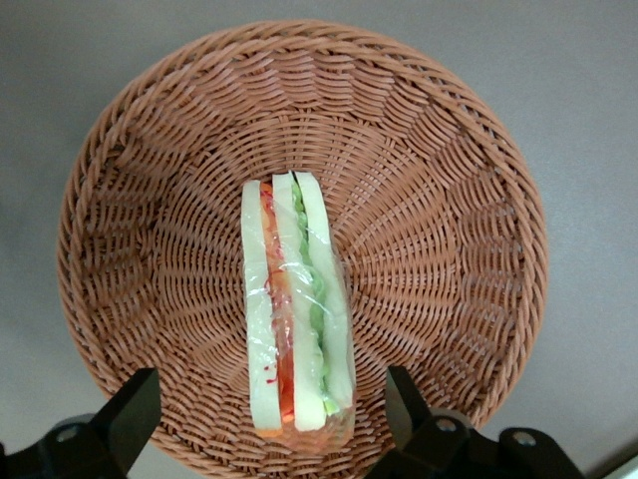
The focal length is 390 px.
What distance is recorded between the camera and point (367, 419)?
277 mm

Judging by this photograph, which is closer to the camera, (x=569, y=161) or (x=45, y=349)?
(x=569, y=161)

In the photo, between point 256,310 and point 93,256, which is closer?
point 256,310

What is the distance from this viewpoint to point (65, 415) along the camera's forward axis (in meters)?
0.327

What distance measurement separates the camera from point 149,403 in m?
0.135

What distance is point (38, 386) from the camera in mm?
322

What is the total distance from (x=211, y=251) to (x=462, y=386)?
0.190 metres

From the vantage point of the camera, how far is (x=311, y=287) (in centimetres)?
19.3

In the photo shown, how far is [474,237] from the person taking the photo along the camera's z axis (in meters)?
0.247

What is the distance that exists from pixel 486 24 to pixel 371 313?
0.199 meters

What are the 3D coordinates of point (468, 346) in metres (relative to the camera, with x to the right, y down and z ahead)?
(0.097, 0.068, 0.256)

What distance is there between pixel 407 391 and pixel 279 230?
0.117 meters

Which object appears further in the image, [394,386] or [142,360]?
[142,360]

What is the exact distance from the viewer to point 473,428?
108mm

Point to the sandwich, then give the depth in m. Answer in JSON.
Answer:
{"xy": [293, 314], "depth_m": 0.183}

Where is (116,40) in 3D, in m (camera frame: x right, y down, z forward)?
(-0.137, -0.136, 0.256)

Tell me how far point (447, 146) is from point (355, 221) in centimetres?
7.3

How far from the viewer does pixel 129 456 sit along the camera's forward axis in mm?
119
